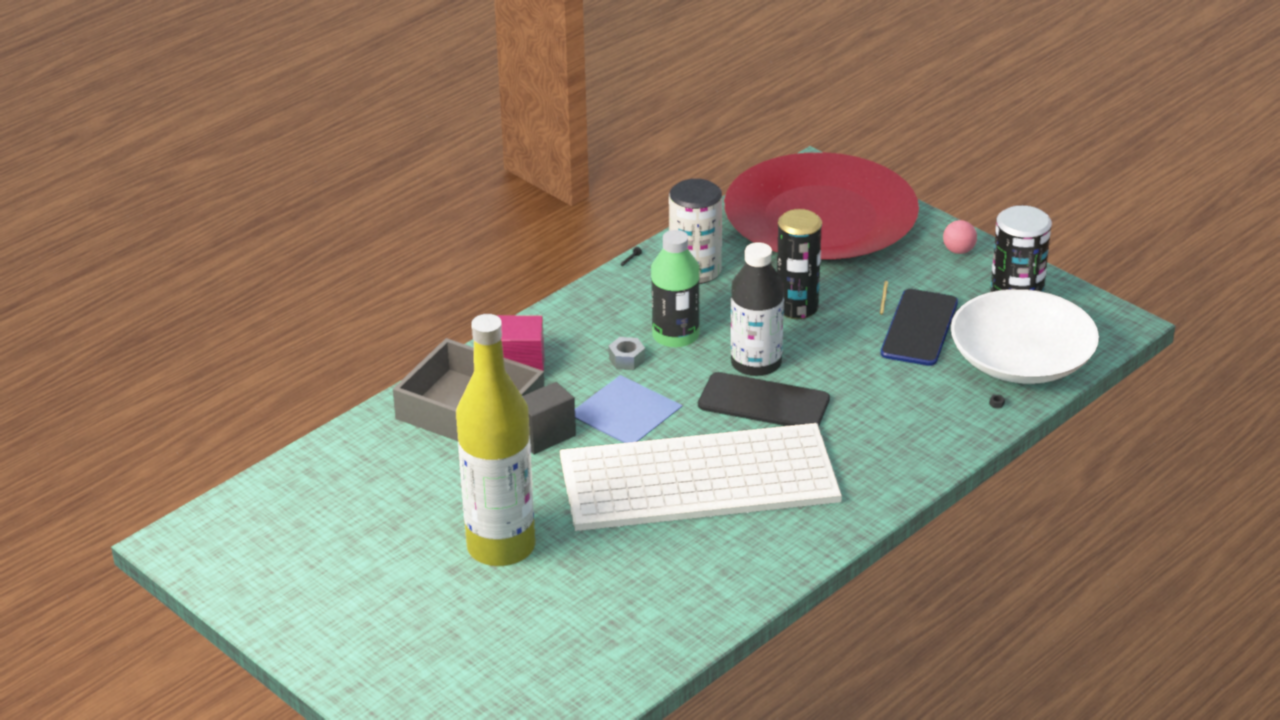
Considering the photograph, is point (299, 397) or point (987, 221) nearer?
point (299, 397)

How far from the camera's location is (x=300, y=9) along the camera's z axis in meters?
5.122

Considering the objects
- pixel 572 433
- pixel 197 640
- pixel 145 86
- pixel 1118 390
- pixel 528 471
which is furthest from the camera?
pixel 145 86

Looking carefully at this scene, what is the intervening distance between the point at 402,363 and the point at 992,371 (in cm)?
155.5

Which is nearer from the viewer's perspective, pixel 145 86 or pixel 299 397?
pixel 299 397

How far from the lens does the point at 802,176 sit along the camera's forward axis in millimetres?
3175

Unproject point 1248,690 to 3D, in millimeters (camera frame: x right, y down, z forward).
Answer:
(886, 481, 3440)

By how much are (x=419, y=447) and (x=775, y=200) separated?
0.668m

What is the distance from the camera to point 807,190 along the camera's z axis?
3.157 metres

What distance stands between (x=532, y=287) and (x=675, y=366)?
4.744ft

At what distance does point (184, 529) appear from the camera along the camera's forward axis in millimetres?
2630

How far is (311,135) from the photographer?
15.438 ft

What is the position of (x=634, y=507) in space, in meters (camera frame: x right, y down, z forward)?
(-0.006, 0.164, 2.623)

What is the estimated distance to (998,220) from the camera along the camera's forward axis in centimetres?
288.6

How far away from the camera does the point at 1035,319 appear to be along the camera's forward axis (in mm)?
2900

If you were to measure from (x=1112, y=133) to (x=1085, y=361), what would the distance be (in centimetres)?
197.3

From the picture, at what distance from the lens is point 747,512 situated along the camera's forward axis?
264.0 cm
